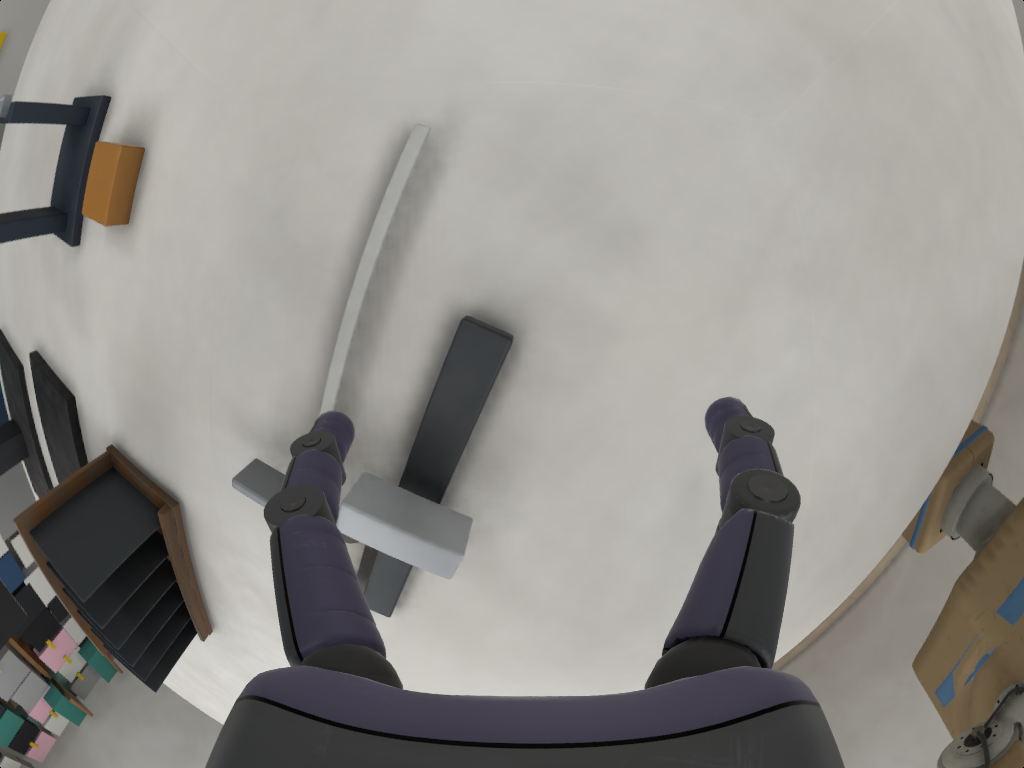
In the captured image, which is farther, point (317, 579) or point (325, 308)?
point (325, 308)

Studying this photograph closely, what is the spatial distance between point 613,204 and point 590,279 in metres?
0.037

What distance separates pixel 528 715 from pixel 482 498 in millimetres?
188

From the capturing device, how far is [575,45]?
0.131 m

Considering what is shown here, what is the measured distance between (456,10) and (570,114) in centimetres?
8.5

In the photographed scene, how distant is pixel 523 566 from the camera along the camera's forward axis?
0.234 meters

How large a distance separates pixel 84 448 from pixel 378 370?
47.3cm

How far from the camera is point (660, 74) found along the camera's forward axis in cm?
13.3

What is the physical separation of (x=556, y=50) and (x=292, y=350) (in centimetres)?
21.0

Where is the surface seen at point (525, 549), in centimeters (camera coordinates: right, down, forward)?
(0.9, 10.5, 22.9)

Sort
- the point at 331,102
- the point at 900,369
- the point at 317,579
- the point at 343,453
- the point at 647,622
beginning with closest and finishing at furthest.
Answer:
the point at 317,579
the point at 343,453
the point at 331,102
the point at 900,369
the point at 647,622

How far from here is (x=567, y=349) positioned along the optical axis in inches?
7.22

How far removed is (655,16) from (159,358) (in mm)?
385

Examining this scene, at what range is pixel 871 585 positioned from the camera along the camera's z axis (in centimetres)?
131.2

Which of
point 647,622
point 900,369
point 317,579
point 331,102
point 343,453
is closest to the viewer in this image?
point 317,579

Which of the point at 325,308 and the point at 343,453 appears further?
the point at 325,308

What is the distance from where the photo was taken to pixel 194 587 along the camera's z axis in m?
0.292

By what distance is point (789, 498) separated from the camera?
72 millimetres

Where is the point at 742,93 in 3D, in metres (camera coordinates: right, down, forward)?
(0.116, -0.146, 0.130)

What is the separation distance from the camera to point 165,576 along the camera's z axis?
0.259 metres

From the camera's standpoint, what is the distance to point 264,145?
15.4 centimetres

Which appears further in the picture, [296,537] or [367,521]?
[367,521]

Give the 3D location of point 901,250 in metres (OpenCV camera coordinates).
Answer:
(0.245, -0.084, 0.143)
